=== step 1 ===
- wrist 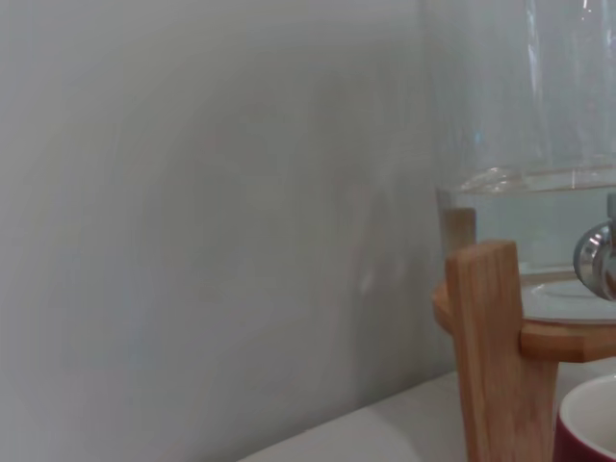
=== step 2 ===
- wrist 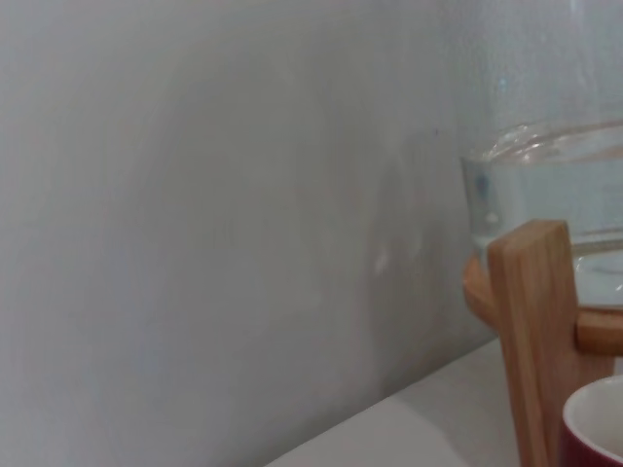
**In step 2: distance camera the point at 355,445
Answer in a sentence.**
The estimated depth of the point at 355,445 from the camera is 353 millimeters.

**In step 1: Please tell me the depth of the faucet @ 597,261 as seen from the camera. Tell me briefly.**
The faucet @ 597,261 sits 232 millimeters from the camera.

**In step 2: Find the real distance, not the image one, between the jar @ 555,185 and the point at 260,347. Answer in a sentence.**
A string stretched from the jar @ 555,185 to the point at 260,347 would measure 193 millimeters.

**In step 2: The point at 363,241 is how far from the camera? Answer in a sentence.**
The distance between the lens and the point at 363,241 is 391 millimeters.

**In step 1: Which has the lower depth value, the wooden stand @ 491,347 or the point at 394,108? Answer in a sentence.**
Looking at the wooden stand @ 491,347 and the point at 394,108, the camera sits closer to the wooden stand @ 491,347.

